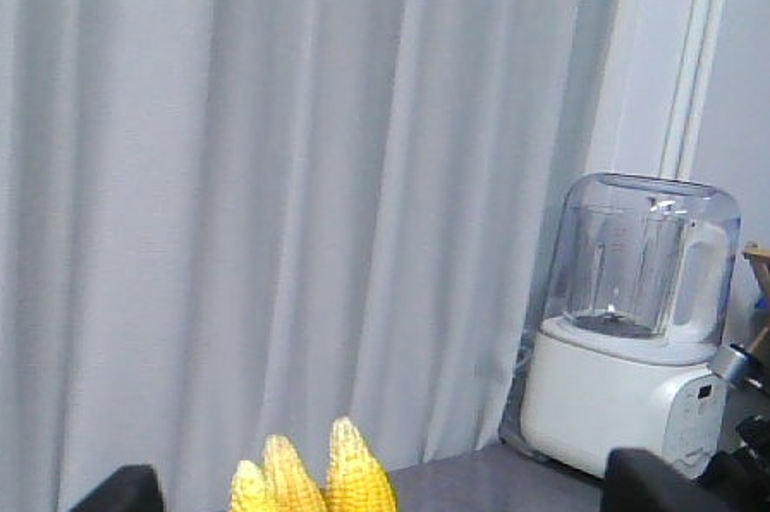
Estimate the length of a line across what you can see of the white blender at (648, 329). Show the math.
Physical size ≈ 21.9 cm
Edge pixels: (542, 314), (719, 340)
Size in the image = sqrt((719 - 542)^2 + (340 - 314)^2) = 179 px
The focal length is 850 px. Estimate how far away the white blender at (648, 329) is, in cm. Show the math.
Distance = focal length * physical size / size in the image = 850 * 21.9 / 179 = 104.0 cm
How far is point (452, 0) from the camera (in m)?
0.881
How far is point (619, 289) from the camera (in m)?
1.046
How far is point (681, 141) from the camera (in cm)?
120.4
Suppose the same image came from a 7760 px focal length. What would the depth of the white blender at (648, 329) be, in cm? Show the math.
Distance = focal length * physical size / size in the image = 7760 * 21.9 / 179 = 949.4 cm
